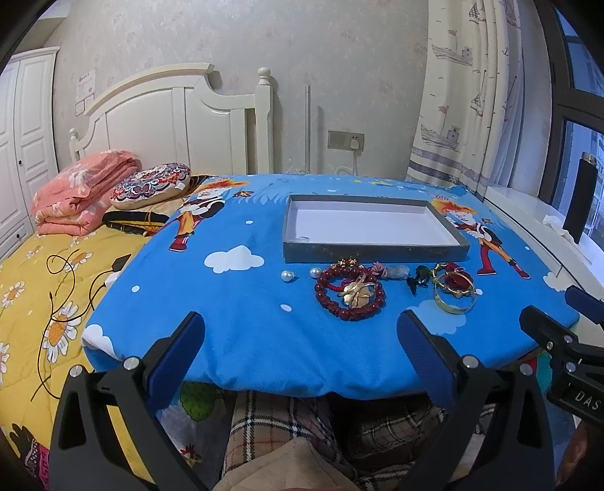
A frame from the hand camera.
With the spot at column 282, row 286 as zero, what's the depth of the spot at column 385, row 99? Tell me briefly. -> 61.2 centimetres more distance.
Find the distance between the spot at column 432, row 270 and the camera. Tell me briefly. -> Close to 28.5 centimetres.
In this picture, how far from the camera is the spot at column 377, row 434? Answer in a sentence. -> The spot at column 377, row 434 sits about 43.1 centimetres away.
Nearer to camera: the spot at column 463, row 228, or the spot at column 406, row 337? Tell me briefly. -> Closer: the spot at column 406, row 337
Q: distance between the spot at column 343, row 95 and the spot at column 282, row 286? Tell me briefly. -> Roughly 100.0 centimetres in a straight line.
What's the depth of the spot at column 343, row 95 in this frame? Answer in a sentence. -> The camera is 89.7 centimetres from the spot at column 343, row 95.
